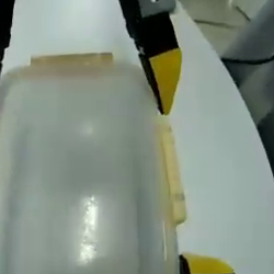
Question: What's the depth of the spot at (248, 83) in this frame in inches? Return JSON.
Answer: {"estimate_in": 12.2}

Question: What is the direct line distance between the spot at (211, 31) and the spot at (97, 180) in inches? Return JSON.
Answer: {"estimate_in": 84.1}

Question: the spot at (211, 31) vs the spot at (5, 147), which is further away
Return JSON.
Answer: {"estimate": "spot at (211, 31)"}

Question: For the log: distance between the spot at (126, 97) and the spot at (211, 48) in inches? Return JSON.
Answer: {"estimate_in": 7.3}

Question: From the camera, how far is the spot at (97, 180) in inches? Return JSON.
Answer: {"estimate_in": 7.3}

